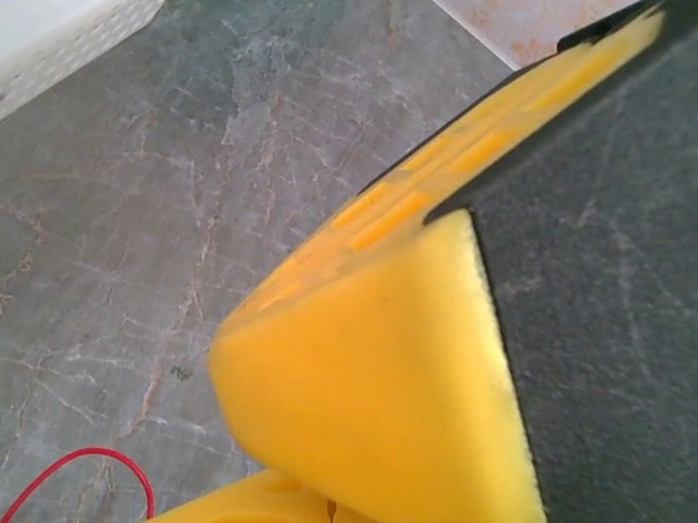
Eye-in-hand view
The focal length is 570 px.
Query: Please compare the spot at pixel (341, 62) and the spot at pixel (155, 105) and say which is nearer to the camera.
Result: the spot at pixel (155, 105)
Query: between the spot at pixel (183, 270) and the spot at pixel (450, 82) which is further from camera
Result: the spot at pixel (450, 82)
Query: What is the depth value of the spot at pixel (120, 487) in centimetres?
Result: approx. 19.8 cm
